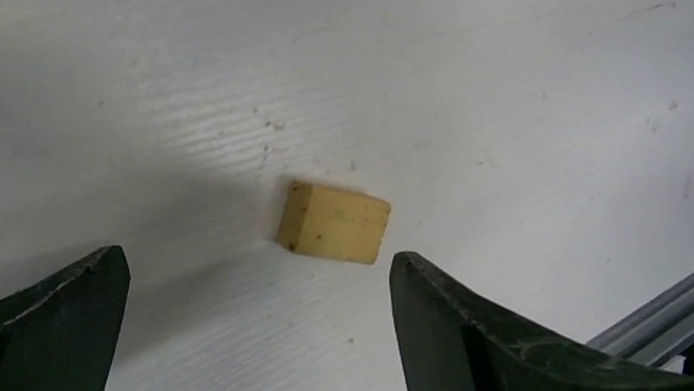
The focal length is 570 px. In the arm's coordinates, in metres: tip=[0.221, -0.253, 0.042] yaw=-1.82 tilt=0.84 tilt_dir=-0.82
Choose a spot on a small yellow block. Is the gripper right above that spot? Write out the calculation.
Small yellow block: at (326, 222)
Spot straight below the gripper: (216, 240)
Offset right in the picture ≈ 0.031 m
Offset up in the picture ≈ 0.004 m
Picture right, in the arm's axes = (cos(yaw), sin(yaw)) = (cos(-1.82), sin(-1.82)) = (-0.247, -0.969)
Picture up, in the arm's axes = (-sin(yaw), cos(yaw)) = (0.969, -0.247)
Move = offset right · picture right + offset up · picture up = 0.031 · (-0.247, -0.969) + 0.004 · (0.969, -0.247) = (-0.004, -0.031) m
New position = tip + move = (0.221, -0.253) + (-0.004, -0.031) = (0.217, -0.284) m
Distance to move = √((-0.004)² + (-0.031)²) = 0.031 m
Lined up (within 0.02 m)? 0.031 ≥ 0.02, so no
